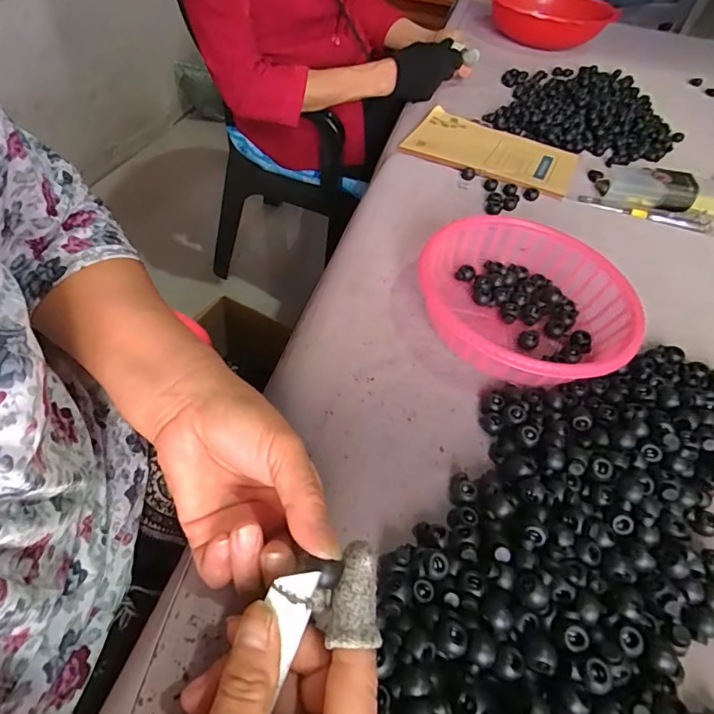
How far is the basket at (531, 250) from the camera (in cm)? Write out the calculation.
Edges: (423, 300), (641, 300)
Physical span ≈ 18.2 cm
Span in pixels = 641 - 423 = 218 px
Focal length ≈ 470 px
Distance = focal length * physical span / span in pixels = 470 * 18.2 / 218 = 39.2 cm
